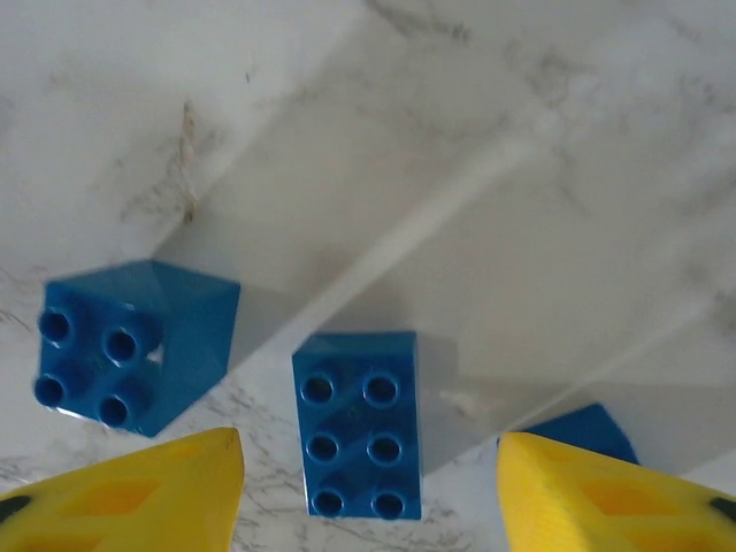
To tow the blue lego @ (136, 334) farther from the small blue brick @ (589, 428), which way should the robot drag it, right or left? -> left
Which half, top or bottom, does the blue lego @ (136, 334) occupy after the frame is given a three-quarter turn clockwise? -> bottom
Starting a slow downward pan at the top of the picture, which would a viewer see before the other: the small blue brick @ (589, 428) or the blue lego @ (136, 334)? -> the blue lego
